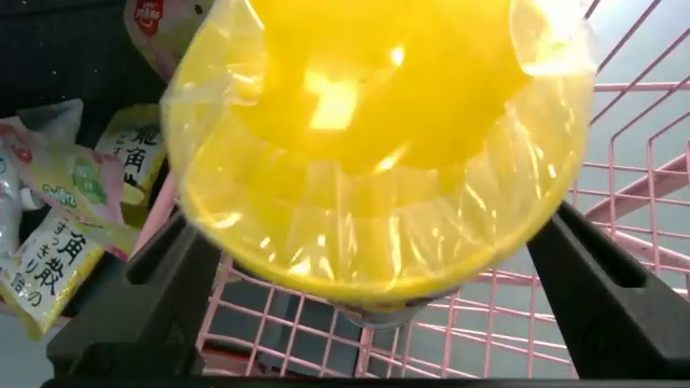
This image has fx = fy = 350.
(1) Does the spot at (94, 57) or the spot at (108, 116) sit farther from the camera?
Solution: The spot at (108, 116)
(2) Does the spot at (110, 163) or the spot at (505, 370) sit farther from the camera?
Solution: The spot at (505, 370)
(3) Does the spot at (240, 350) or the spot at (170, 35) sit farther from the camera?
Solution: The spot at (240, 350)
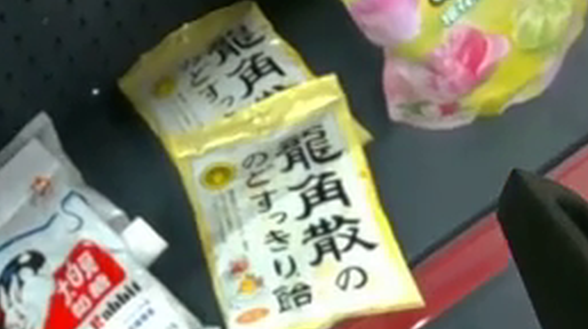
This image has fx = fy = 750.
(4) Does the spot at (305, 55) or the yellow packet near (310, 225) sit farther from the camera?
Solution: The spot at (305, 55)
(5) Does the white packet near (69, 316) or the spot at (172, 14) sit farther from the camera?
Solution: The spot at (172, 14)
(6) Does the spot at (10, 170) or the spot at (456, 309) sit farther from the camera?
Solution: The spot at (456, 309)
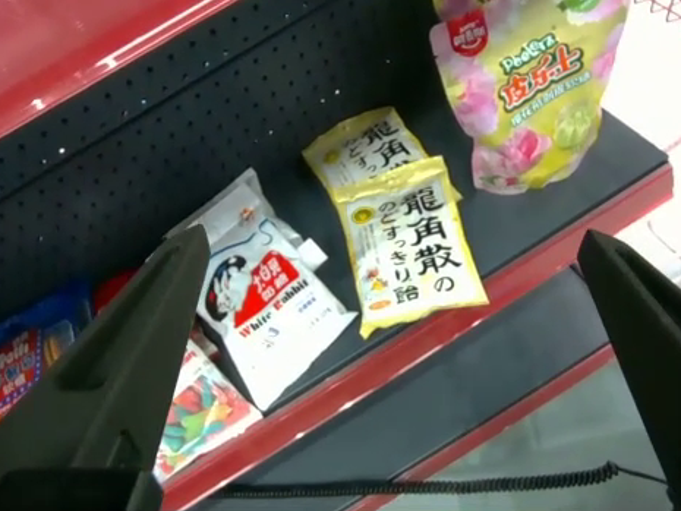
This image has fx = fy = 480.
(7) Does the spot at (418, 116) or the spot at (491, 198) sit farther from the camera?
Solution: The spot at (418, 116)
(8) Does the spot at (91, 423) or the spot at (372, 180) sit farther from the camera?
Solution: The spot at (372, 180)
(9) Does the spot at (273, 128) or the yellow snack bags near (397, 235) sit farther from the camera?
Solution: The spot at (273, 128)
